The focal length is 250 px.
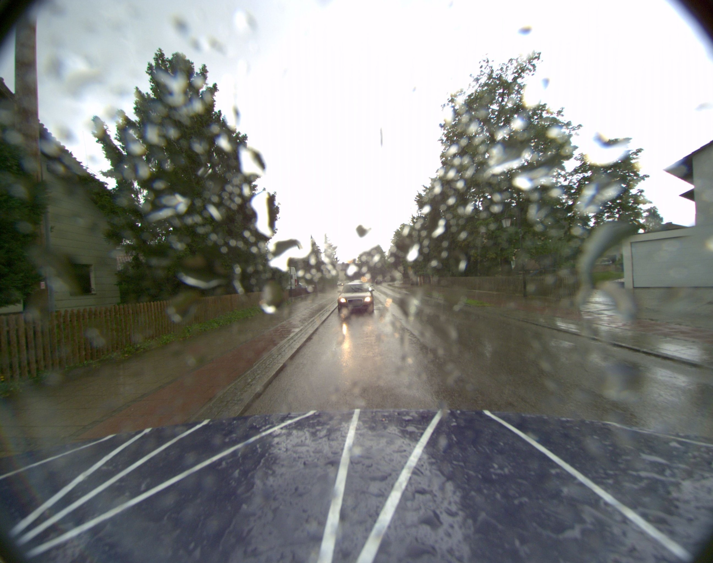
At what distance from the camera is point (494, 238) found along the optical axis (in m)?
16.4

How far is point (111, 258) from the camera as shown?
34.1ft

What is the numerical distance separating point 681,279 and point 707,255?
119cm

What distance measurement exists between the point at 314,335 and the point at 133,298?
10.5 meters

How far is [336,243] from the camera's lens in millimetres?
53512

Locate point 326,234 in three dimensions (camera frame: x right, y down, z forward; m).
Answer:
(-6.74, -10.60, 53.08)

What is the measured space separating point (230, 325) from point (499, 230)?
17.7 meters

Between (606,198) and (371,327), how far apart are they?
15.6m

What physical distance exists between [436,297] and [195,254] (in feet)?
46.6

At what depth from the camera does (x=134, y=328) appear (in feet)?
18.3

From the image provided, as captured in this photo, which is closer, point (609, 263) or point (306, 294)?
point (306, 294)

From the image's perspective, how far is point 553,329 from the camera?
6.97m

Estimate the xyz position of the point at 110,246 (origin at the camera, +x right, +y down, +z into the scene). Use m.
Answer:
(-8.41, -1.27, 8.52)

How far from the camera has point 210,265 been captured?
9.24m

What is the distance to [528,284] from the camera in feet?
42.3

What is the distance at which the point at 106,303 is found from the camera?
1005 centimetres

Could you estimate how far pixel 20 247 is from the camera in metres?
3.88

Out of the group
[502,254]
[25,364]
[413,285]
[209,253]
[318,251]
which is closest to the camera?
[25,364]

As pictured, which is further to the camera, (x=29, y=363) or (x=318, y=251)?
(x=318, y=251)

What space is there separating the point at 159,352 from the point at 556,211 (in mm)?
21990

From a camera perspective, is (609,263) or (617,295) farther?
(609,263)

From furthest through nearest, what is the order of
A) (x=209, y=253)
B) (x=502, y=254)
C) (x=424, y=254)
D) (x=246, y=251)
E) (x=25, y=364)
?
1. (x=424, y=254)
2. (x=502, y=254)
3. (x=246, y=251)
4. (x=209, y=253)
5. (x=25, y=364)

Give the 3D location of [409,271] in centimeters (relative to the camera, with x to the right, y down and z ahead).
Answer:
(787, -196, 3836)
